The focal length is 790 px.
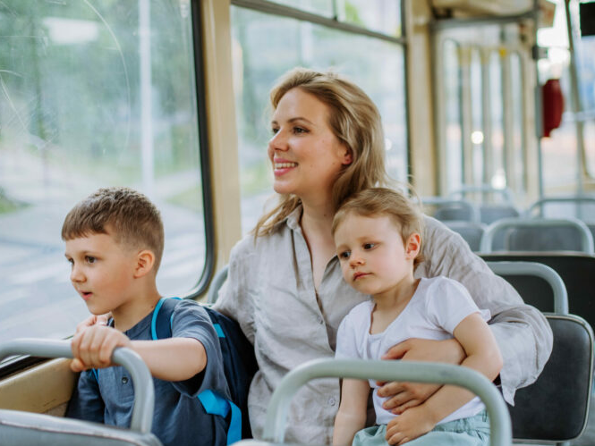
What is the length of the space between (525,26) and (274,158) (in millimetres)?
5527

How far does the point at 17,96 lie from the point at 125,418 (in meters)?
0.97

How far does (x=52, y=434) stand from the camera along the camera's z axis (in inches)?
49.8

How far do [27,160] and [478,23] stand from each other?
179 inches

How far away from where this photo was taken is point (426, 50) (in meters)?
6.07

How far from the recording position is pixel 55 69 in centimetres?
236

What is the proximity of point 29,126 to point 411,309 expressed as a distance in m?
1.28

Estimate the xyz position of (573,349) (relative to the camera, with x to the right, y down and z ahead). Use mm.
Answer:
(671, 307, 1874)

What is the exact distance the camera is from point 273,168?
1869mm

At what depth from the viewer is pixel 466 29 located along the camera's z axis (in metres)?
6.11

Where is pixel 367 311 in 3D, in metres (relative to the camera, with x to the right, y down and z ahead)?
(0.15, 0.19, 1.68)

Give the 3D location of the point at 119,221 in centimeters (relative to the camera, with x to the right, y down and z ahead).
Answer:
(-39, 0, 175)

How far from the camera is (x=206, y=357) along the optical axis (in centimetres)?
166

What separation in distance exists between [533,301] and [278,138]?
1.32 meters

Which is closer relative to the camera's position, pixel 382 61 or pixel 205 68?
pixel 205 68

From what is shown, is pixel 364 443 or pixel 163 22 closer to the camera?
pixel 364 443

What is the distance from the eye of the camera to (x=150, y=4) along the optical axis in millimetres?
2793

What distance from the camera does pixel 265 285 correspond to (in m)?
1.91

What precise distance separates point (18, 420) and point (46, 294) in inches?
43.3

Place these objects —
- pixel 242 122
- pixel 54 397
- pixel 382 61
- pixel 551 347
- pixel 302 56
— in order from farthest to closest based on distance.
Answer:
pixel 382 61
pixel 302 56
pixel 242 122
pixel 54 397
pixel 551 347

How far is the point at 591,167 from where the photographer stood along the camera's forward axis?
7397 millimetres

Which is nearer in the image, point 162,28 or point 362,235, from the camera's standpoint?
point 362,235

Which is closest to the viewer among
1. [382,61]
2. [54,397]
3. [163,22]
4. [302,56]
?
[54,397]
